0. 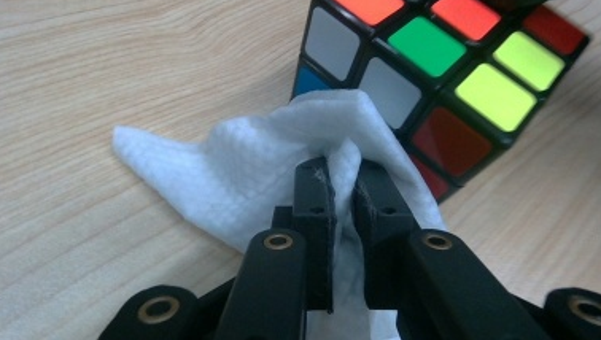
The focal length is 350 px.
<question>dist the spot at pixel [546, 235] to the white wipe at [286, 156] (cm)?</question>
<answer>10.3 cm</answer>
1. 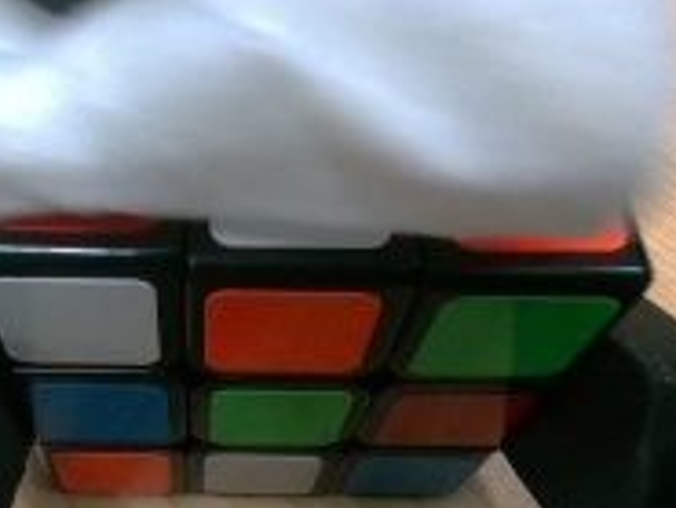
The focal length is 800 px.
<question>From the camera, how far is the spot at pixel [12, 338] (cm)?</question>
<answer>6.4 cm</answer>
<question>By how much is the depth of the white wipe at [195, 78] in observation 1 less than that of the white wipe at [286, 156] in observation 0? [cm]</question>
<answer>5.5 cm</answer>
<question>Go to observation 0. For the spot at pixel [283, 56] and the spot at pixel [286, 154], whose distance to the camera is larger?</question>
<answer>the spot at pixel [283, 56]</answer>
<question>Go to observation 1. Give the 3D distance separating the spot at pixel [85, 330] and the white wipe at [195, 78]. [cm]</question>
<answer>2.9 cm</answer>
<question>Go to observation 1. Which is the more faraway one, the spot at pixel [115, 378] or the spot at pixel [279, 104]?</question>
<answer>the spot at pixel [115, 378]</answer>
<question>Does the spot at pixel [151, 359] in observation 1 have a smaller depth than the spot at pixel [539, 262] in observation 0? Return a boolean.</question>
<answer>true</answer>
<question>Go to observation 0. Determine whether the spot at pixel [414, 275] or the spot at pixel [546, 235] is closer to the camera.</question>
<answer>the spot at pixel [414, 275]</answer>
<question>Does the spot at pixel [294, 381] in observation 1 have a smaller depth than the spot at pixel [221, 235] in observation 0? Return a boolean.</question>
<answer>true</answer>
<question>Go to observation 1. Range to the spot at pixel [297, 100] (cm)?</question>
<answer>4.5 cm</answer>
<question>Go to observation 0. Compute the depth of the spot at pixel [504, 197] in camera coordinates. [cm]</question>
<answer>13.1 cm</answer>
